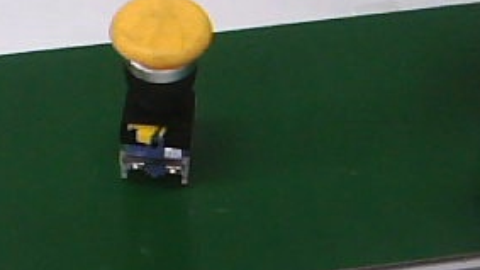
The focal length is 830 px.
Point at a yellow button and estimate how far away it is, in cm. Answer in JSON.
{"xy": [160, 31], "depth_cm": 30.7}
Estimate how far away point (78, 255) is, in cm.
33.6
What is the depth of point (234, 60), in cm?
40.4
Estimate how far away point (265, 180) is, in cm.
35.9
